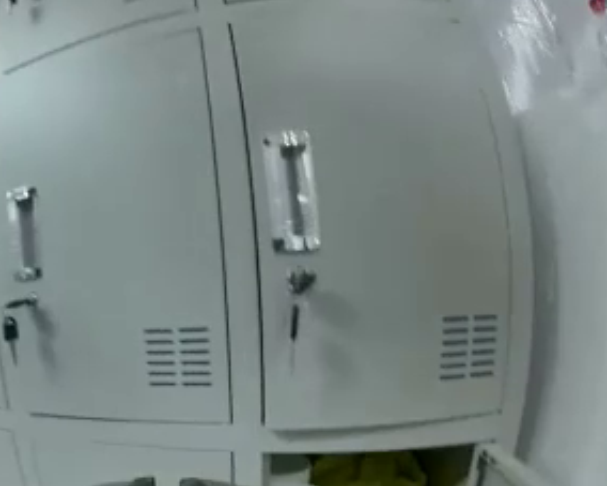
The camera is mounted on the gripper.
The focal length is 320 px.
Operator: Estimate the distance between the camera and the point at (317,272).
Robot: about 0.326 m
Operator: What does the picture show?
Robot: A bank of pale grey metal compartments with handles, keys in their locks and vent slots, with one lower compartment open and yellowish material inside.
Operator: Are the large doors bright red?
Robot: No, they're pale grey.
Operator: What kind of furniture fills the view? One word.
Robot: Lockers
